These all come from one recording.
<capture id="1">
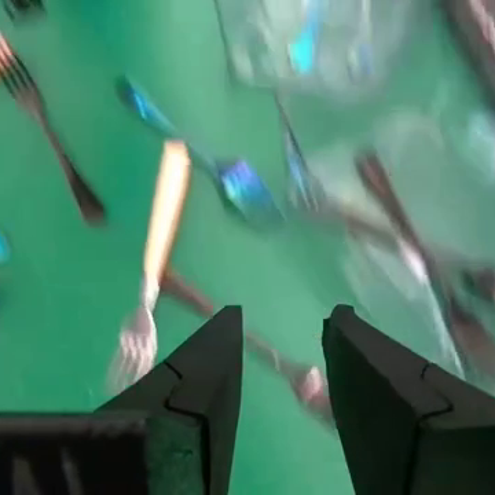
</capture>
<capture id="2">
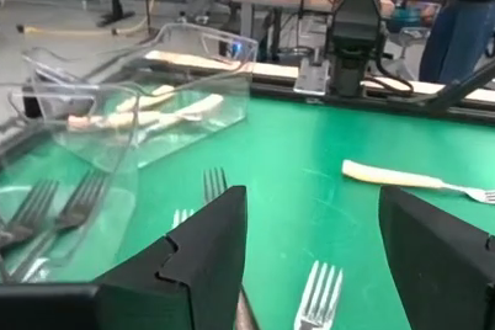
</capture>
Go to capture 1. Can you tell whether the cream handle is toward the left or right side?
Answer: left
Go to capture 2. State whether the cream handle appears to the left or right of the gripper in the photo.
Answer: right
